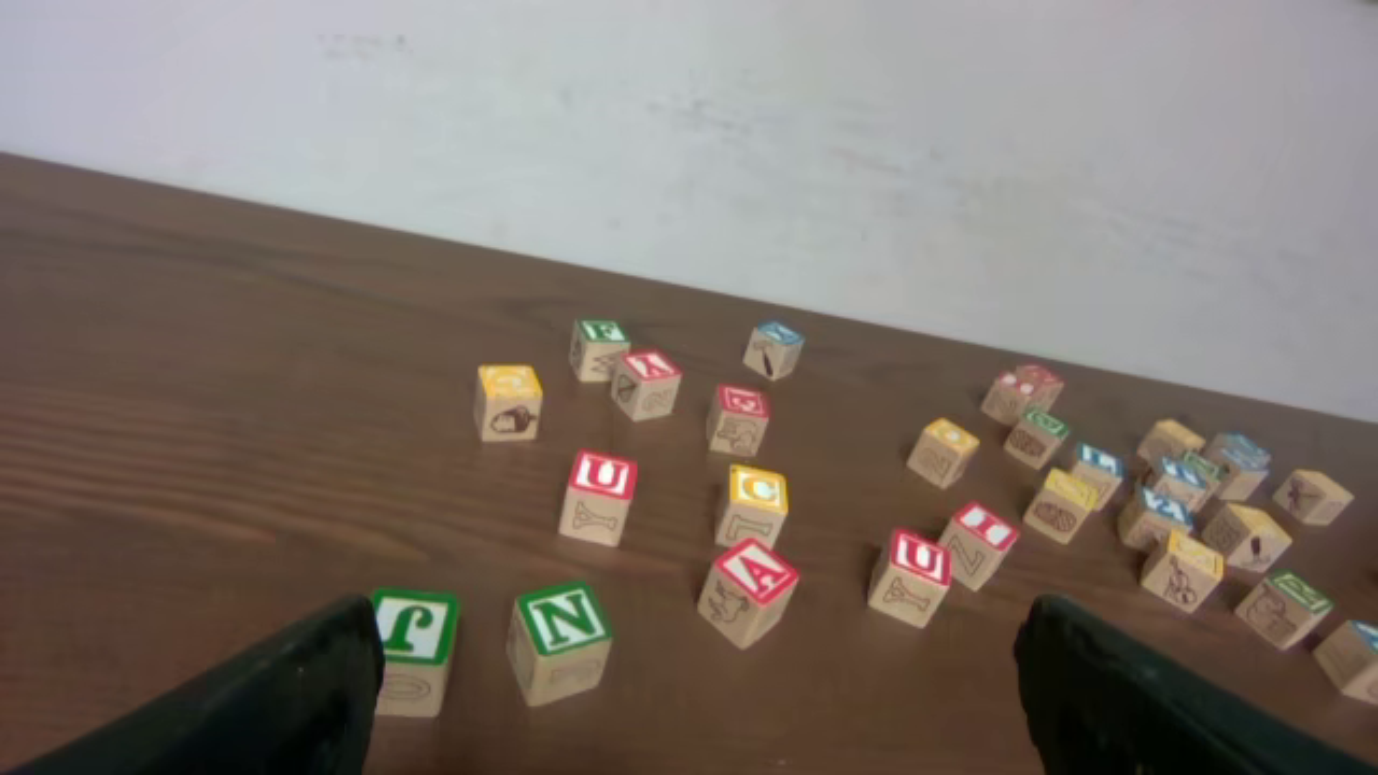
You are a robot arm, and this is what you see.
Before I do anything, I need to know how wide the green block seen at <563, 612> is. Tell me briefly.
It measures about 0.027 metres.
